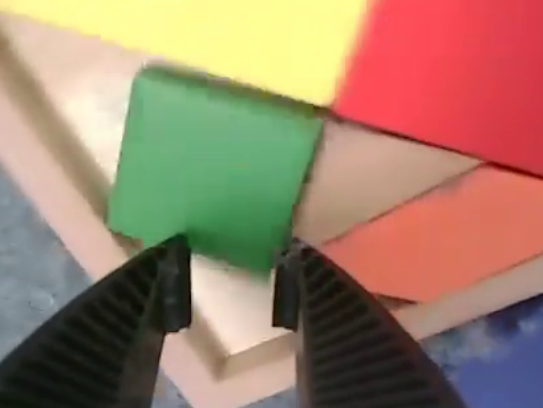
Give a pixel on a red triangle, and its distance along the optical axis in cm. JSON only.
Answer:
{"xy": [479, 16], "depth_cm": 10.9}

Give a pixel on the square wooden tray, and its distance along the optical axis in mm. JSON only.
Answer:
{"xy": [3, 108], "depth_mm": 110}

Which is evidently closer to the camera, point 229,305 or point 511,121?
point 511,121

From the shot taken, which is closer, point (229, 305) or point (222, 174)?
point (222, 174)

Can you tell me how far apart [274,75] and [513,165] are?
5.2cm

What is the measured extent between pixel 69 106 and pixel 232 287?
0.06 meters

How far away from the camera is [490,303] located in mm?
145

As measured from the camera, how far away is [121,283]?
0.11 metres

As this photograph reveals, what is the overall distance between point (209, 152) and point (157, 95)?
0.049 ft

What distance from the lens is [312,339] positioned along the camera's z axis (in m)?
0.10

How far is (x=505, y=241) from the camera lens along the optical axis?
0.14 meters

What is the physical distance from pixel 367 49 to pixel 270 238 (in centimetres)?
4.2

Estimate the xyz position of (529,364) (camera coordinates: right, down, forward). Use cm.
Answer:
(6.1, 3.8, 15.4)

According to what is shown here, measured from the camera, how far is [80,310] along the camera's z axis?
0.329ft

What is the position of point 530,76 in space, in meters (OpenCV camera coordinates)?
(0.048, -0.024, 0.116)

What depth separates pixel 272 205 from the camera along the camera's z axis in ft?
0.40

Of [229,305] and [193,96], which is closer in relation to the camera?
[193,96]

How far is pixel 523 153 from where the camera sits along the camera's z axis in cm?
12.4

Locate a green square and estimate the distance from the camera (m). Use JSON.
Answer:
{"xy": [207, 169], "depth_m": 0.117}

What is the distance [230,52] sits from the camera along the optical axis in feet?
0.35
